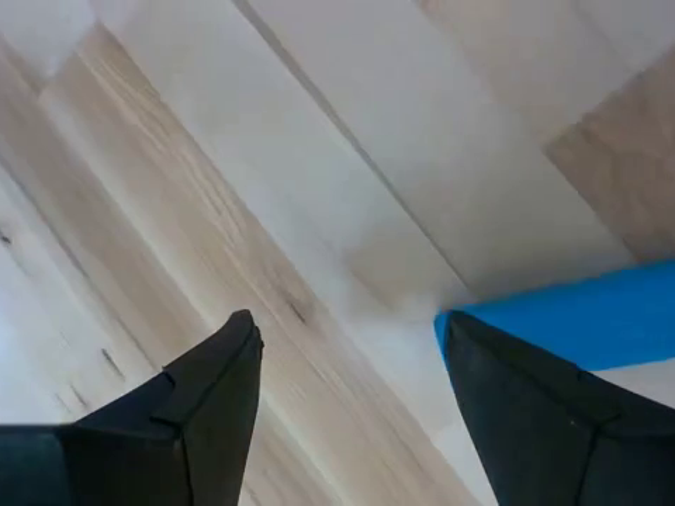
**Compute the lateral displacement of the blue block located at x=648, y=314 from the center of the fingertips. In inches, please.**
right by 3.3 in

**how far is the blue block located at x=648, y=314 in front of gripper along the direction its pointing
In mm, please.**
17 mm

